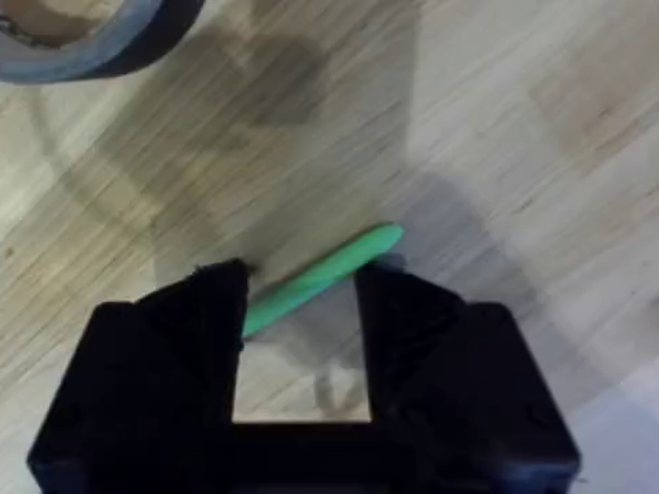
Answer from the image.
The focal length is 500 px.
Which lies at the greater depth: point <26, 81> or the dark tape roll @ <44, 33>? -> The dark tape roll @ <44, 33>.
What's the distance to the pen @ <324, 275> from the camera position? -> 203 mm.
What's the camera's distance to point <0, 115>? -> 180 mm.
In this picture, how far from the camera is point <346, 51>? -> 179 mm.
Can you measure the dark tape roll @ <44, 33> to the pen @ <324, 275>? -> 136 mm.
